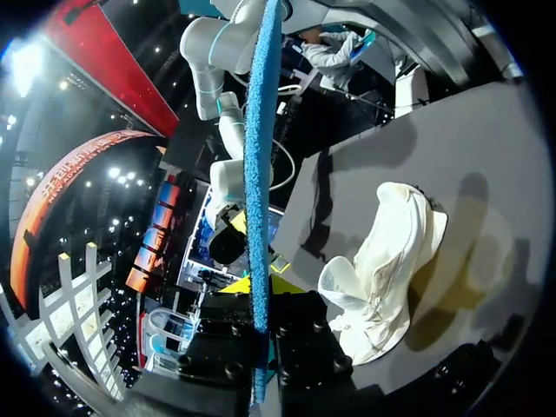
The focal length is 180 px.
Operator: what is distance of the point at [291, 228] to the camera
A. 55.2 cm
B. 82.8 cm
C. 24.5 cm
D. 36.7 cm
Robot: B
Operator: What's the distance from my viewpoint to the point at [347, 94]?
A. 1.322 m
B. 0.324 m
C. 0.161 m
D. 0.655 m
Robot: A
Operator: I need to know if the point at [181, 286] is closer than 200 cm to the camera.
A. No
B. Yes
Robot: A
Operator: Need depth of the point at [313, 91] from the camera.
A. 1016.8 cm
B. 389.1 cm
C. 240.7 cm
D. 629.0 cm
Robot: C
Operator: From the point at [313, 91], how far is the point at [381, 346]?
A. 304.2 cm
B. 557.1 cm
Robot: A
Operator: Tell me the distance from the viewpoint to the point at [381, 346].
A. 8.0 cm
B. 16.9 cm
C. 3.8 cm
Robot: B
